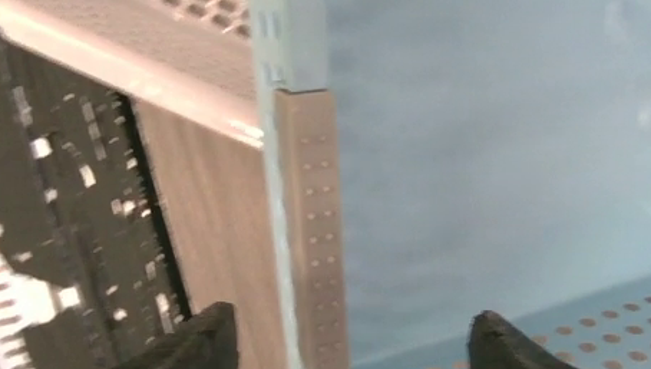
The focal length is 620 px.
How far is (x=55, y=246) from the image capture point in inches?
15.63

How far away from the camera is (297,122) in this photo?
0.147 metres

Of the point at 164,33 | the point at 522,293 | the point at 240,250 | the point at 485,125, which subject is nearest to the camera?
the point at 485,125

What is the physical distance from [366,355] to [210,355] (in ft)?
0.511

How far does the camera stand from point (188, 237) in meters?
0.388

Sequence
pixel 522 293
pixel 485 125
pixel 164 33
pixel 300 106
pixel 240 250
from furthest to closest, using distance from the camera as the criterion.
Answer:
pixel 240 250 → pixel 164 33 → pixel 522 293 → pixel 485 125 → pixel 300 106

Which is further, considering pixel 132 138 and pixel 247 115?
pixel 132 138

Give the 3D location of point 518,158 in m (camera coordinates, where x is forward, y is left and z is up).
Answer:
(0.271, -0.085, 0.011)

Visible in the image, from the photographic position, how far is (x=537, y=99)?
0.267 m

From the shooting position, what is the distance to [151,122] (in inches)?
15.36

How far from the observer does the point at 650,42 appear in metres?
0.284

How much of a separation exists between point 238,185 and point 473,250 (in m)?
0.165

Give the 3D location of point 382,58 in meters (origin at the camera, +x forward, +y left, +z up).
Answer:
(0.236, -0.021, 0.046)

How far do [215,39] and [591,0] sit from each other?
0.209m

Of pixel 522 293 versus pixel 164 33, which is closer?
pixel 522 293

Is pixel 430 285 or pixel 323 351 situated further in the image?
pixel 430 285

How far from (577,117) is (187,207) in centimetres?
23.1

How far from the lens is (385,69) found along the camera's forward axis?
0.237 m

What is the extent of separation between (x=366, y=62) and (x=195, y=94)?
83 millimetres

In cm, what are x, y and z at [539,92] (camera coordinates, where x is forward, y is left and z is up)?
(26.7, -9.3, 3.9)

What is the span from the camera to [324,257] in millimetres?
159

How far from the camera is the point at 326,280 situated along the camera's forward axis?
0.528ft

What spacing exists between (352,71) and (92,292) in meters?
0.251
